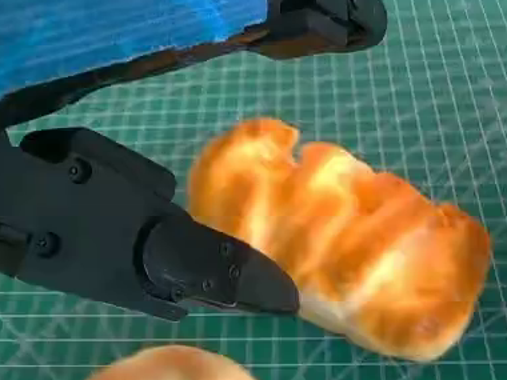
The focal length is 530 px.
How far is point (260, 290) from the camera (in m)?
0.120
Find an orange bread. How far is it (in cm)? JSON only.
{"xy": [386, 263], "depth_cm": 16.1}
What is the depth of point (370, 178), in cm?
18.7
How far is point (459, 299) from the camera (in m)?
0.158
